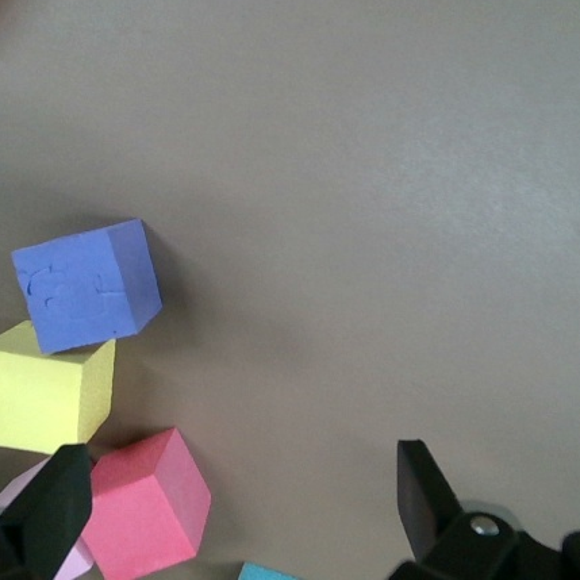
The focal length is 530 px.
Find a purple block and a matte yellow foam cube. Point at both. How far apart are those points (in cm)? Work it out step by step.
Purple block: at (88, 283), depth ≈ 29.2 cm
Matte yellow foam cube: at (39, 403), depth ≈ 30.3 cm
Gap across the image ≈ 7.8 cm
Depth gap = 30.3 - 29.2 = 1.1 cm
Distance = sqrt(gap across the image^2 + depth gap^2) = sqrt(7.8^2 + 1.1^2) = 7.9 cm
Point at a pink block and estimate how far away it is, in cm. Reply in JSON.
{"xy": [150, 492], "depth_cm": 31.0}
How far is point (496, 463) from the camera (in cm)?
35.8
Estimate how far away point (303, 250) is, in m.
0.342
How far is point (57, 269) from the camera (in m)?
0.291
